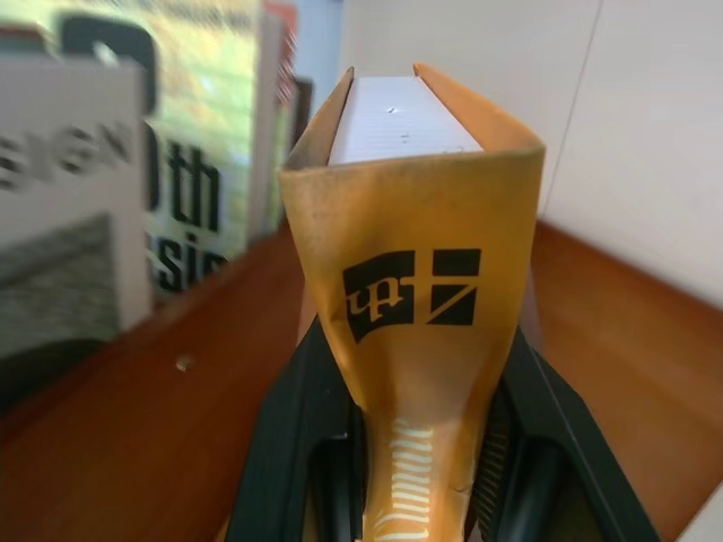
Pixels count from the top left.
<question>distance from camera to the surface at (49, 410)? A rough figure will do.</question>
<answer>5 inches</answer>
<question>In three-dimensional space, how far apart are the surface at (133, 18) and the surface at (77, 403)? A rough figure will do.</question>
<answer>6 inches</answer>
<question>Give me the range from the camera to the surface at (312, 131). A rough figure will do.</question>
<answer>3 inches</answer>
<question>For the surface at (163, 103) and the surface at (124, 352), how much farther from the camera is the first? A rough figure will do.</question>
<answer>2 inches</answer>
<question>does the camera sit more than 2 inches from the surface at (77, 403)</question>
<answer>Yes</answer>
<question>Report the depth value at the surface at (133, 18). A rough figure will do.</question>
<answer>7 inches</answer>
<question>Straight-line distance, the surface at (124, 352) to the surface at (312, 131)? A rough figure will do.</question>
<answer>4 inches</answer>
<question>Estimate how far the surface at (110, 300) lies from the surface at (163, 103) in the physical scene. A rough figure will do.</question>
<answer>4 inches</answer>
